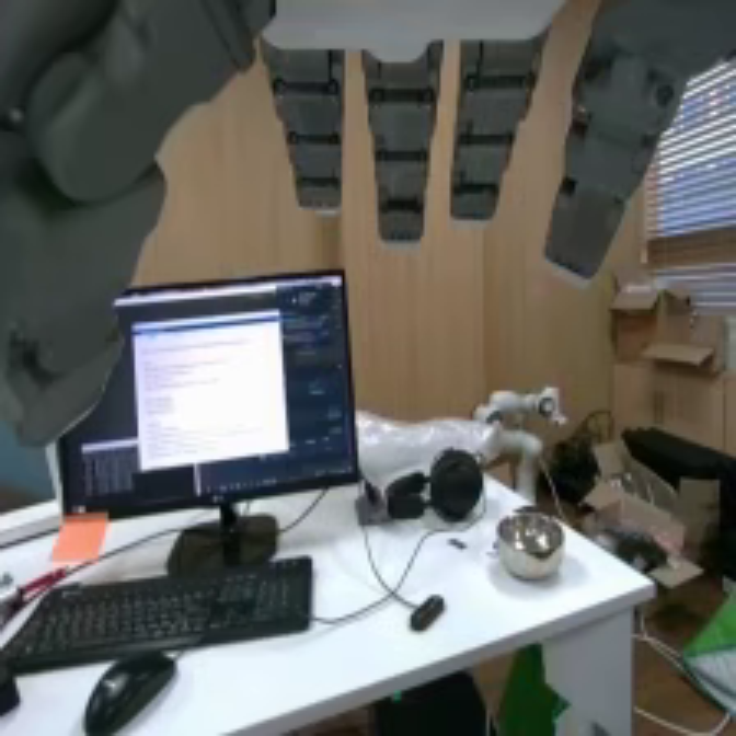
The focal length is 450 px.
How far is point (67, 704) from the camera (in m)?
0.562
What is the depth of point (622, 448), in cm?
252.3
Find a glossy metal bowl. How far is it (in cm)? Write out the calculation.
Position in the image: (530, 543)
Edges: (497, 543), (563, 543)
Size in pixels = 563 - 497 = 66 px
Real size ≈ 10.9 cm
Distance from the camera = focal length · real size / size in pixels = 450 · 10.9 / 66 = 74.3 cm
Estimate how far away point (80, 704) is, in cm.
56.1
